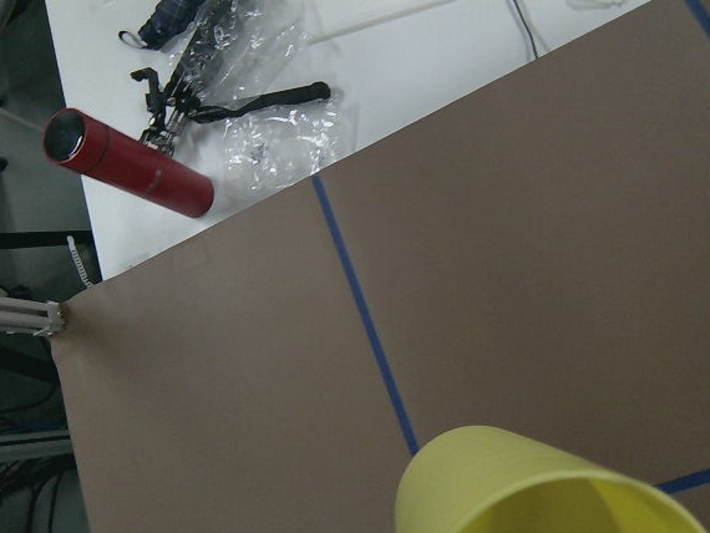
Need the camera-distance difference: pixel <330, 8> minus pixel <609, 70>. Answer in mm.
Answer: Roughly 243 millimeters.
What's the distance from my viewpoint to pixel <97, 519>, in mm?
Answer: Roughly 658 millimeters.
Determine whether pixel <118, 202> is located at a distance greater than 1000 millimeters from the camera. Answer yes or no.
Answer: No.
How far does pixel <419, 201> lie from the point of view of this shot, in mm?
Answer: Roughly 578 millimeters.
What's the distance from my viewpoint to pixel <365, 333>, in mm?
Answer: Roughly 575 millimeters.
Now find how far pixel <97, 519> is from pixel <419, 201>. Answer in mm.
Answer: Roughly 507 millimeters.
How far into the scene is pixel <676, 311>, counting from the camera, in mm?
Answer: Roughly 477 millimeters.
